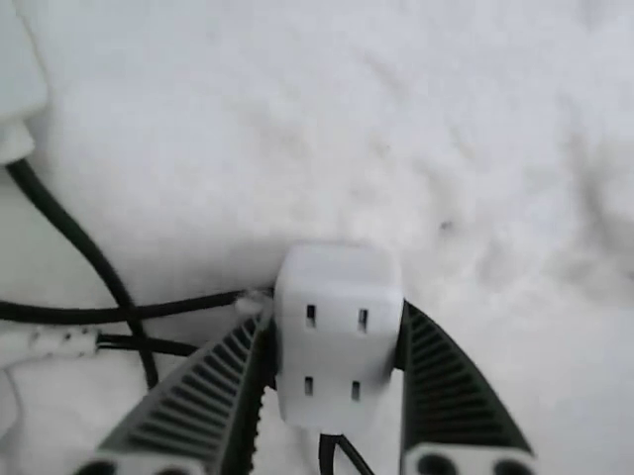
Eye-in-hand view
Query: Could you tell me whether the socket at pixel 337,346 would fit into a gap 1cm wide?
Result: No.
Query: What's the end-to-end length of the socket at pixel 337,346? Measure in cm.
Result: 5.4cm.
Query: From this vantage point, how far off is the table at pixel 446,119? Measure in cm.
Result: 11.9cm.
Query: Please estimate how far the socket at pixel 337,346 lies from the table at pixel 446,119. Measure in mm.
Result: 67mm.
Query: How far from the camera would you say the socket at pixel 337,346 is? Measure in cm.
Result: 11.7cm.
